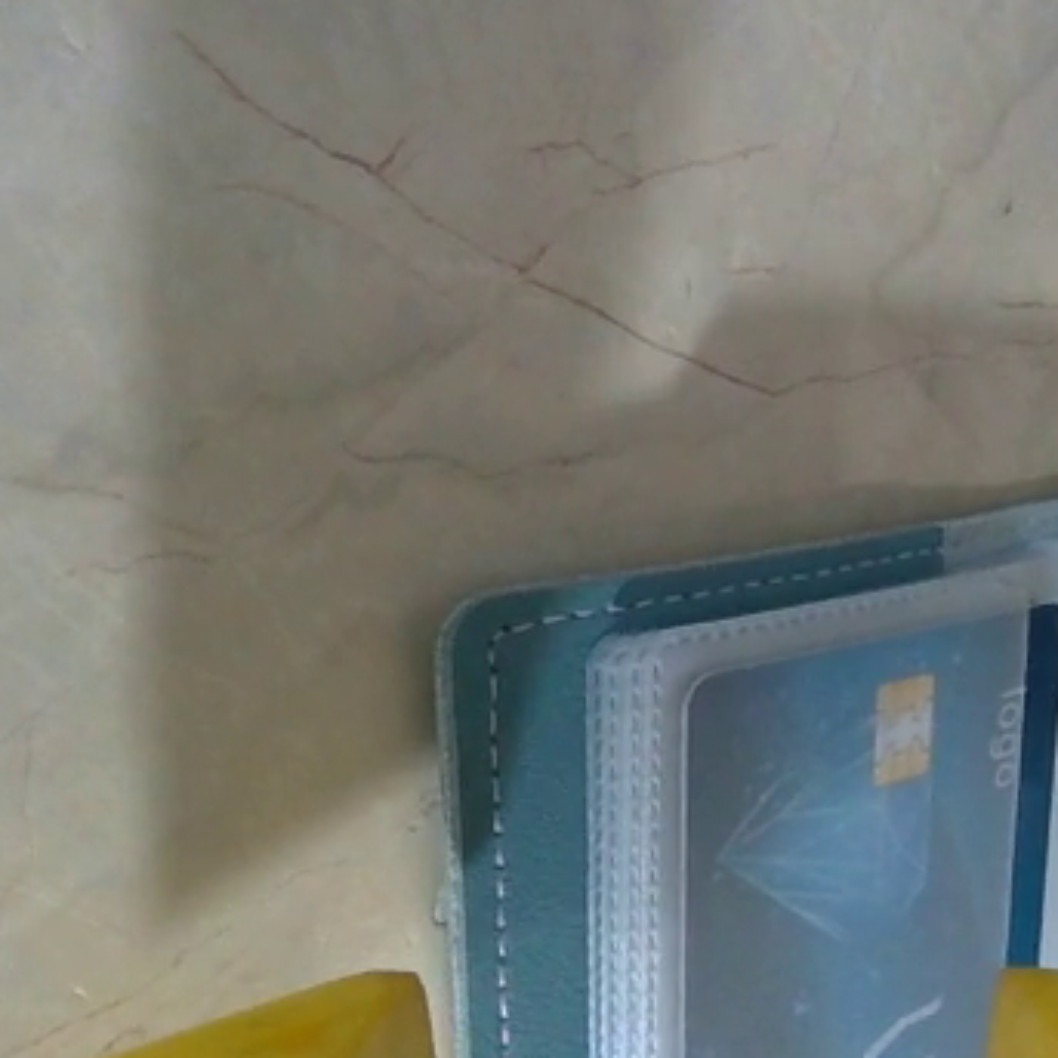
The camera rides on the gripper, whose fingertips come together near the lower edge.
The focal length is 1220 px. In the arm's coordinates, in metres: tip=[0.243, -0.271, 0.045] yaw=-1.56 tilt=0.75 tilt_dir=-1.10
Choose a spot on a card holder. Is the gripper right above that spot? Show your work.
Card holder: pixel (535, 852)
Where the gripper would land: (568, 951)
Gap right in the image ≈ -0.003 m
Gap up in the image ≈ 0.009 m
Image right, in the arm's axes = (cos(yaw), sin(yaw)) = (cos(-1.56), sin(-1.56)) = (0.011, -1.000)
Image up, in the arm's axes = (-sin(yaw), cos(yaw)) = (1.000, 0.011)
Move = gap right × image right + gap up × image up = -0.003 × (0.011, -1.000) + 0.009 × (1.000, 0.011) = (0.009, 0.003) m
New position = tip + move = (0.243, -0.271) + (0.009, 0.003) = (0.252, -0.268) m
Distance to move = √(0.009² + 0.003²) = 0.009 m
Lined up (within 0.02 m)? 0.009 < 0.02, so yes
